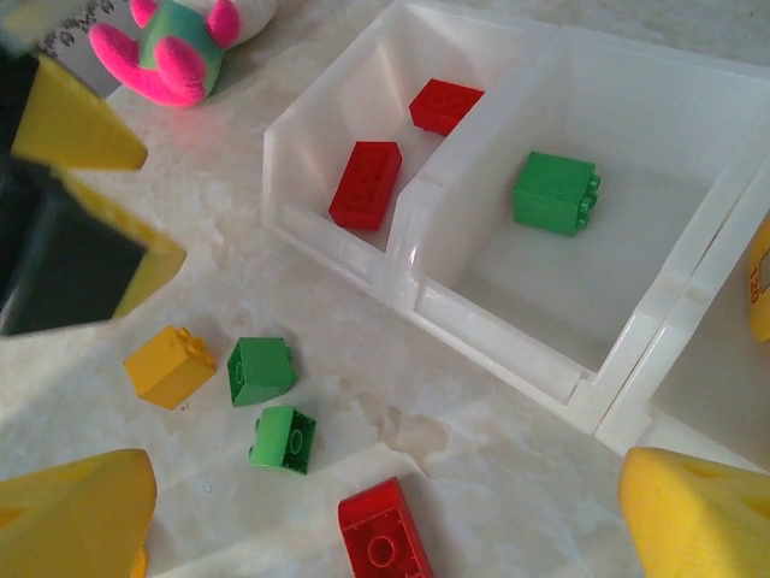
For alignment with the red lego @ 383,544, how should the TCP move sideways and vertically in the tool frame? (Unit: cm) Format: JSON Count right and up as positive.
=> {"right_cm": -0.1, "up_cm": -13.2}
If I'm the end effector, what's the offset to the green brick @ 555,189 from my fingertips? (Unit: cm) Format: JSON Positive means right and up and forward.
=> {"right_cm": 9.7, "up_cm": 0.9, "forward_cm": 19.9}
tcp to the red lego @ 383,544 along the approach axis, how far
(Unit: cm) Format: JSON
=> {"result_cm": 8.1}
